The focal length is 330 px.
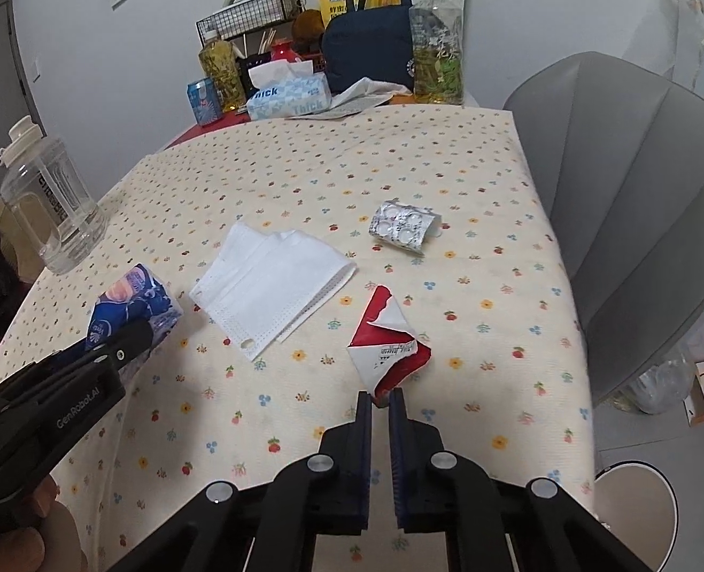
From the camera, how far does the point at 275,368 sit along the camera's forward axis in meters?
0.186

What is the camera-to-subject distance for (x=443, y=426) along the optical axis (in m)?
0.148

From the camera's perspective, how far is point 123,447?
0.159 m

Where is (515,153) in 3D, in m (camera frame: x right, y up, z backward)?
(0.198, 0.170, -0.350)

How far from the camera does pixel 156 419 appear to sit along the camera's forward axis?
0.560 ft

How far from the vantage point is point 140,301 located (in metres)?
0.173

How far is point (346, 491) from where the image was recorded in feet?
0.222

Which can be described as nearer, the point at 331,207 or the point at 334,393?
the point at 334,393

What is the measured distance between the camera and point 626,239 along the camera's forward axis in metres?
0.375

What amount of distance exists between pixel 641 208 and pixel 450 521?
0.527 meters

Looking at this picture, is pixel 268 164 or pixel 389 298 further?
pixel 268 164

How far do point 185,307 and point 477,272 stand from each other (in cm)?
21.8

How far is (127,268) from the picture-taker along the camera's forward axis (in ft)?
0.959

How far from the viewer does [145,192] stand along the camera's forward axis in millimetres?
436

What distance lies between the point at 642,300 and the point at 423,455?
0.462 meters

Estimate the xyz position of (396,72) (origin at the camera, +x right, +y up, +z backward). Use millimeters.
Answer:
(75, 407, -524)

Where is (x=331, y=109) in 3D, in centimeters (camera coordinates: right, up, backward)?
(-4.0, 31.6, -52.6)

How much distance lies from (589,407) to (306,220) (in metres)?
0.260

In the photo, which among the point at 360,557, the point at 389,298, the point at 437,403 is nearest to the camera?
the point at 360,557

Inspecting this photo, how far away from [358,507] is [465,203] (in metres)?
0.263

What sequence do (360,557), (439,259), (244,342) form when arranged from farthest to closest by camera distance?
(439,259) > (244,342) > (360,557)

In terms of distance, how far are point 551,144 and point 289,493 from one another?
618 millimetres

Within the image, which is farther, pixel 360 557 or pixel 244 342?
pixel 244 342
